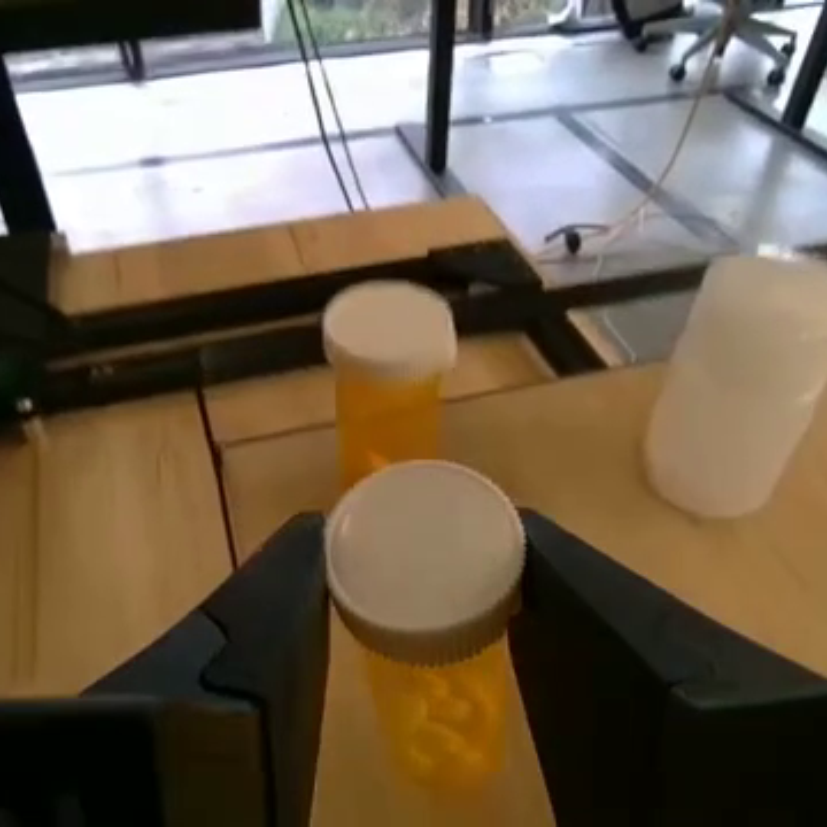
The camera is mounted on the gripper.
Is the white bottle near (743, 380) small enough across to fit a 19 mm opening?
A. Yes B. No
B. No
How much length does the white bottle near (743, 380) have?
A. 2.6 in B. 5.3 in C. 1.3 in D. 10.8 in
A. 2.6 in
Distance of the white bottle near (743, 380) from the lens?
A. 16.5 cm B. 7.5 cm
A. 16.5 cm
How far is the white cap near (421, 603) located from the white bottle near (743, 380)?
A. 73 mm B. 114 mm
B. 114 mm
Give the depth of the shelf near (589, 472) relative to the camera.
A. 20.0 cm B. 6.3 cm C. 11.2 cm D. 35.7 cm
A. 20.0 cm
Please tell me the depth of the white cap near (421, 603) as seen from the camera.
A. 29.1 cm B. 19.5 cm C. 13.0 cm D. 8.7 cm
D. 8.7 cm
